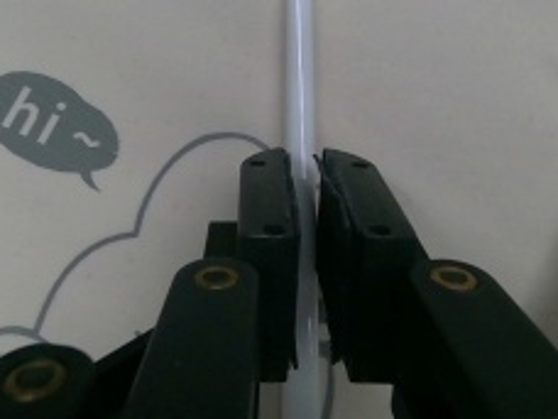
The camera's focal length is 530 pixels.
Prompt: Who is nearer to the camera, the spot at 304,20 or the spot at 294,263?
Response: the spot at 294,263

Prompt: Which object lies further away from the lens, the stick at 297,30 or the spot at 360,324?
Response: the stick at 297,30

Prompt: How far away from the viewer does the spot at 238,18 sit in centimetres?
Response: around 12.1 centimetres

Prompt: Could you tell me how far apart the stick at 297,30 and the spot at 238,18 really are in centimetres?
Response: around 1.4 centimetres

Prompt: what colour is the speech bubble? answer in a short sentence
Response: the speech bubble is grey.

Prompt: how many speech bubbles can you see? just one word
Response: one

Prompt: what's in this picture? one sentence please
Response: a black gripper is closed around a thin, pale stick-like object, over a light surface with a grey cloud-like outline and a speech bubble printed on it.

